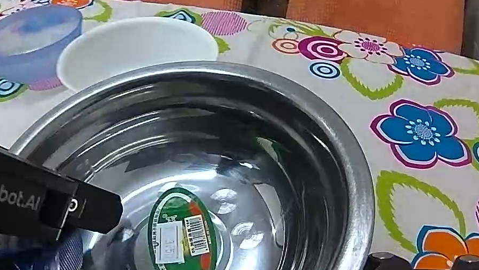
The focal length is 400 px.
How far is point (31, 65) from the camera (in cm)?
31.0
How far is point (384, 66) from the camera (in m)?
0.353
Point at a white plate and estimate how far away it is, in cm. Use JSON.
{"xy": [114, 49], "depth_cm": 32.2}
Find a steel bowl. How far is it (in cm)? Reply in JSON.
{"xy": [278, 175], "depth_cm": 15.0}
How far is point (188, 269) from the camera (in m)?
0.140
